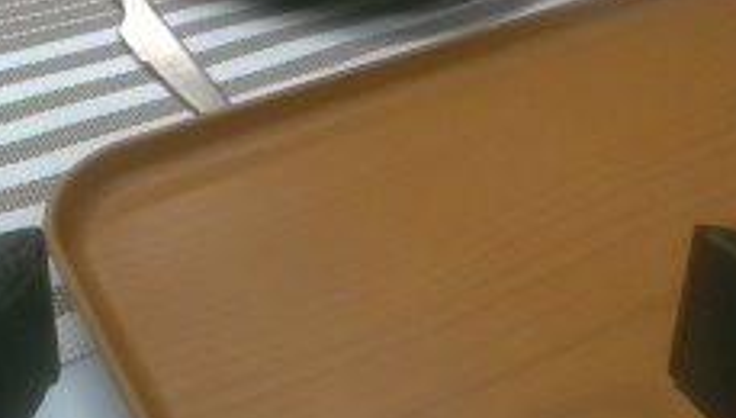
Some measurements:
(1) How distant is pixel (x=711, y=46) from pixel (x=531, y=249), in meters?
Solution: 0.168 meters
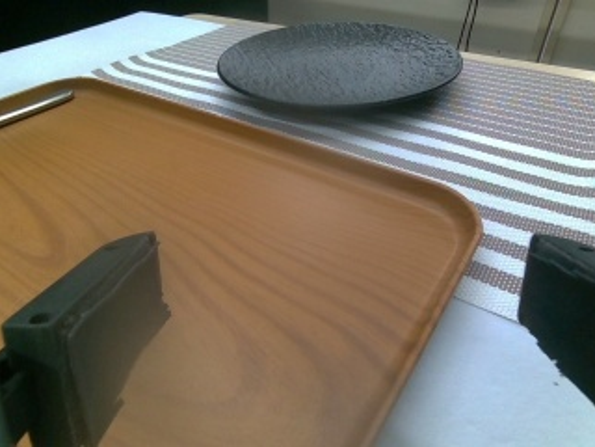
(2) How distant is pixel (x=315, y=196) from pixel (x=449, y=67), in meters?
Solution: 0.181 meters
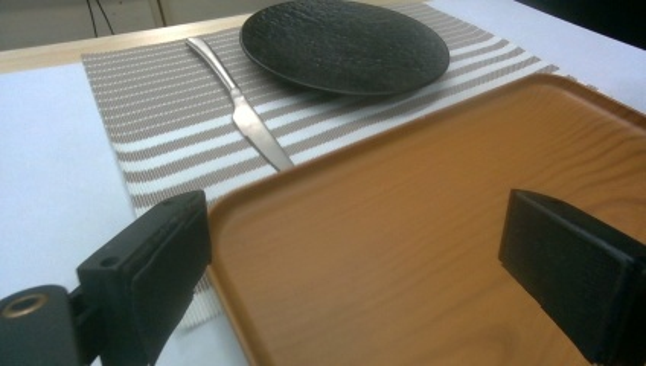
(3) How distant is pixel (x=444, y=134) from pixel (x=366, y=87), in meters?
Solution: 0.077 meters
